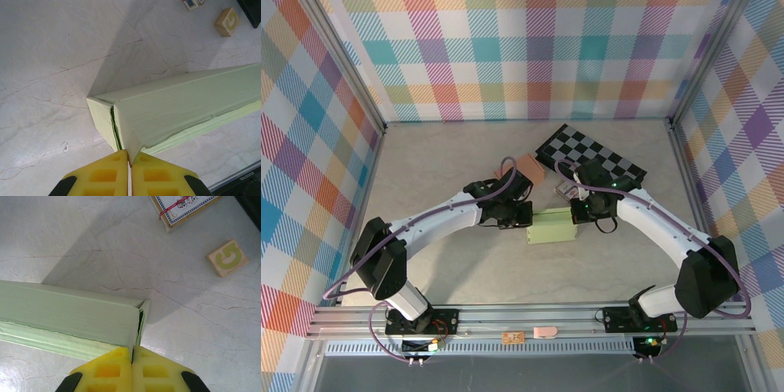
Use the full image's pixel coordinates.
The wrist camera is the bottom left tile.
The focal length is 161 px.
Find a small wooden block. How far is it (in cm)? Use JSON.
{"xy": [227, 258], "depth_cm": 16.7}
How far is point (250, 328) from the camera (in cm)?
18.6
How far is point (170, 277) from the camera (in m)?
0.19
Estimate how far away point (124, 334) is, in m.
0.10
